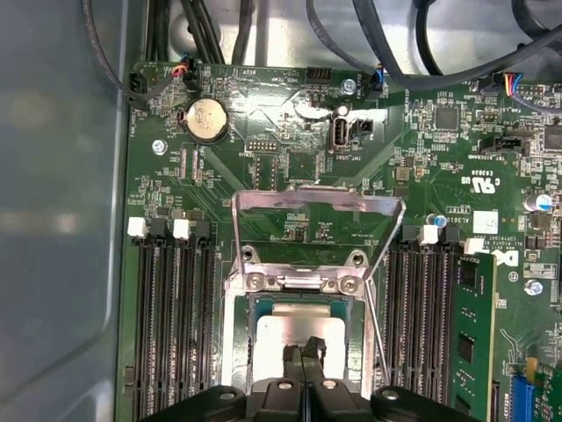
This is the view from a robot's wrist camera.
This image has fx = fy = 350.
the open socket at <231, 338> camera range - 17.4 centimetres.
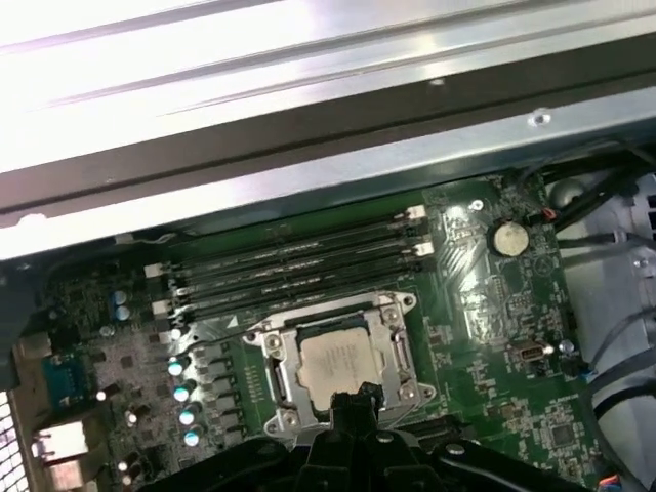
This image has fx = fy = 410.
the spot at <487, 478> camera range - 9.8 centimetres.
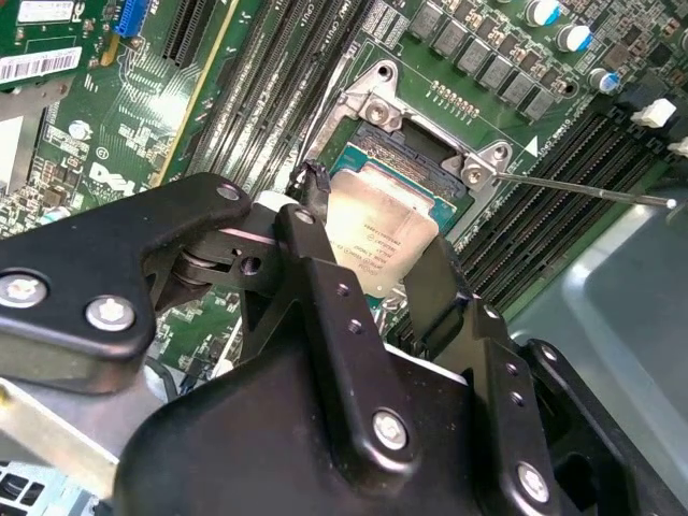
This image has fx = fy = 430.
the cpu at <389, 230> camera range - 15.4 centimetres.
